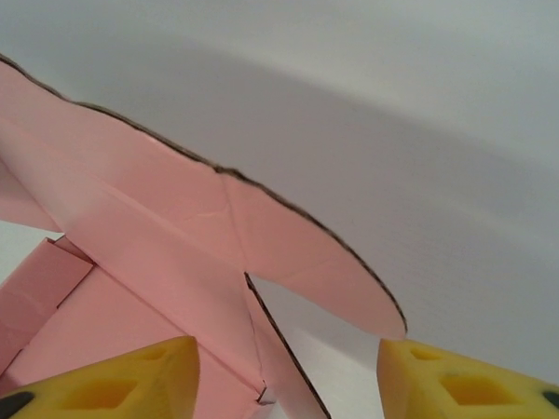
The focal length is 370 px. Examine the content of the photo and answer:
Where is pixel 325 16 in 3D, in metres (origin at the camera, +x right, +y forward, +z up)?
(0.040, 0.311, 0.166)

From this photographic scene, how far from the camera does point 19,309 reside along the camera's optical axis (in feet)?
0.715

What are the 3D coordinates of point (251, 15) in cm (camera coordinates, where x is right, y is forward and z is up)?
(-2.6, 32.8, 17.5)

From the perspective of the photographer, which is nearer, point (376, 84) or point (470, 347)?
point (470, 347)

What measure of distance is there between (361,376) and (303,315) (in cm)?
4.5

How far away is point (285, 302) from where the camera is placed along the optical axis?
0.213 meters

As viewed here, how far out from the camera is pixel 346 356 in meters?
0.195

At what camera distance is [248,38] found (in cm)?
31.5

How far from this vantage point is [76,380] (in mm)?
69

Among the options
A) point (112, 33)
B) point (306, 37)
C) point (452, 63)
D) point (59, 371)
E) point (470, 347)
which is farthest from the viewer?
point (112, 33)

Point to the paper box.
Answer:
(128, 223)

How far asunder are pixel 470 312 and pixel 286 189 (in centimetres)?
13.1

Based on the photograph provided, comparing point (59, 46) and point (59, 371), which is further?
point (59, 46)

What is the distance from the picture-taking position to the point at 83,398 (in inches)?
2.66

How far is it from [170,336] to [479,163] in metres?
0.220

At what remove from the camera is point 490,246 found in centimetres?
20.7

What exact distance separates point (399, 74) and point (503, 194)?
11.7 centimetres

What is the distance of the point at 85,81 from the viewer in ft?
1.072
